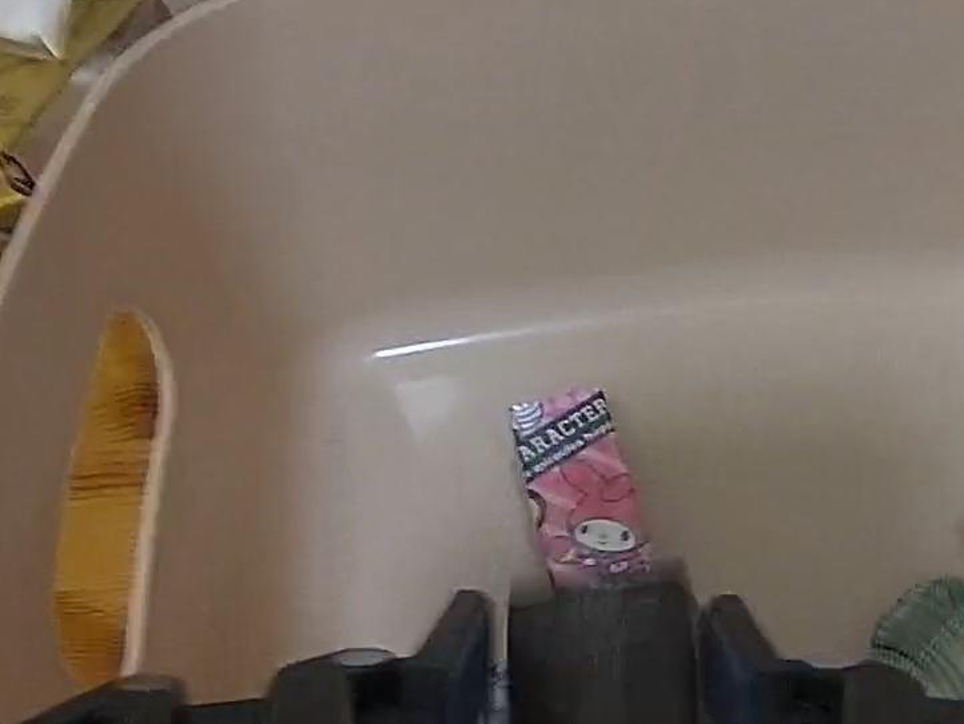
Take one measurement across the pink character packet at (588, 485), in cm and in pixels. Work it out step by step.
Real size ≈ 2.5 cm
Edges: (526, 500), (632, 476)
Apparent size = √((632 - 526)² + (500 - 476)²) = 109 px
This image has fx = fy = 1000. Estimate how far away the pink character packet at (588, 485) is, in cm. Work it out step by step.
Depth = focal length · real size / apparent size = 1000 · 2.5 / 109 = 22.9 cm
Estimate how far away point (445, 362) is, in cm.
28.1
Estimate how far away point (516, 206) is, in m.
0.255
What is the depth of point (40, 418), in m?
0.151
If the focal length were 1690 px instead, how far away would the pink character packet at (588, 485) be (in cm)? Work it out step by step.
Depth = focal length · real size / apparent size = 1690 · 2.5 / 109 = 38.8 cm
